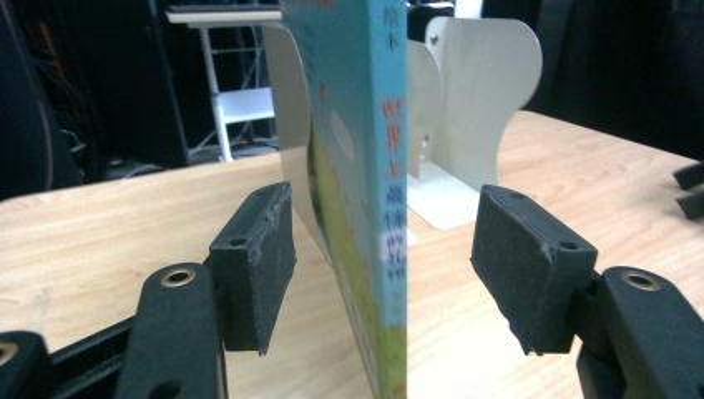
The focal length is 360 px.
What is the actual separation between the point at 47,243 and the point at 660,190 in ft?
2.045

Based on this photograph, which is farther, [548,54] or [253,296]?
[548,54]

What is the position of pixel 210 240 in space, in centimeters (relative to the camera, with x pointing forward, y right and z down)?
(32.1, -12.7, 3.6)

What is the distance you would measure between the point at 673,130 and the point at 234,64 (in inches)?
69.95

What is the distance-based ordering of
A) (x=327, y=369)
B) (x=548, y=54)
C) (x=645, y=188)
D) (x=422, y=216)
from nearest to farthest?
(x=327, y=369), (x=422, y=216), (x=645, y=188), (x=548, y=54)

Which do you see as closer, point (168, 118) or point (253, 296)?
point (253, 296)

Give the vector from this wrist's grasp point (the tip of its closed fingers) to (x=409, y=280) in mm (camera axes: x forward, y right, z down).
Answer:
(161, 34, 53)

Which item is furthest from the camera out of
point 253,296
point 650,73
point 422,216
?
point 650,73

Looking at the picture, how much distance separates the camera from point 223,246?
0.072m

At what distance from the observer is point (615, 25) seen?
1.206 meters

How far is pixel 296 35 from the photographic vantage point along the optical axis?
0.745ft

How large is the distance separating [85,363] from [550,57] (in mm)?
1674

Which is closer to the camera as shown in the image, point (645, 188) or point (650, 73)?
point (645, 188)

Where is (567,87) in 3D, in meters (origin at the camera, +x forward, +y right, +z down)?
(1.391, 0.834, -0.438)

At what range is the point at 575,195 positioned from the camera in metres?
0.392

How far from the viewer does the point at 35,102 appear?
1033 mm

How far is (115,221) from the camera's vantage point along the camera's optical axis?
0.347 meters

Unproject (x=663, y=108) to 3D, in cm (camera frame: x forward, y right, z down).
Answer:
(113.4, 98.7, -28.9)

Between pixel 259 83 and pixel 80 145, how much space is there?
2.792 ft

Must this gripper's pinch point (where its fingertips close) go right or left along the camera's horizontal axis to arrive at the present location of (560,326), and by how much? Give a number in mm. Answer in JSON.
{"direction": "right", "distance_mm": 34}

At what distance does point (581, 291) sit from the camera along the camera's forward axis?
0.231 feet

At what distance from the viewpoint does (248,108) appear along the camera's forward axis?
1.739 m

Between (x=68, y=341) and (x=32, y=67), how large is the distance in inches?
47.53

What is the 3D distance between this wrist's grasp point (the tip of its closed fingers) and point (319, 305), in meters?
0.158

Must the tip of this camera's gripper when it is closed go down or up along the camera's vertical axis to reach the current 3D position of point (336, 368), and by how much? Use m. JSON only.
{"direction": "down", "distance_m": 0.091}

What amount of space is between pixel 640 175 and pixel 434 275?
0.338 metres

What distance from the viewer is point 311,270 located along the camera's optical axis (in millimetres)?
285
